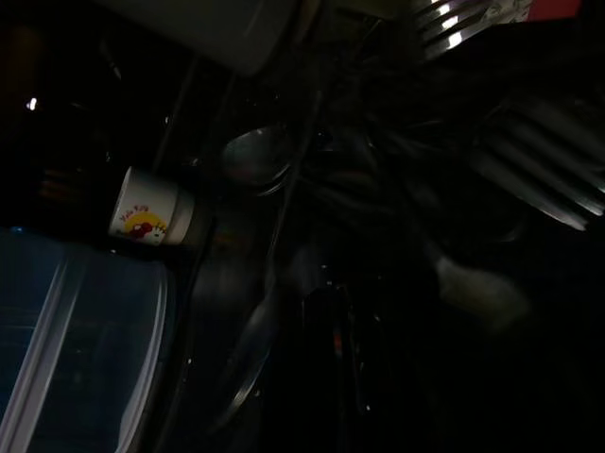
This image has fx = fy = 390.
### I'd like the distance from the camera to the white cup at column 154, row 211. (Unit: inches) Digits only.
17.0

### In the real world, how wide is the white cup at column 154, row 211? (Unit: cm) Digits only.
8.0

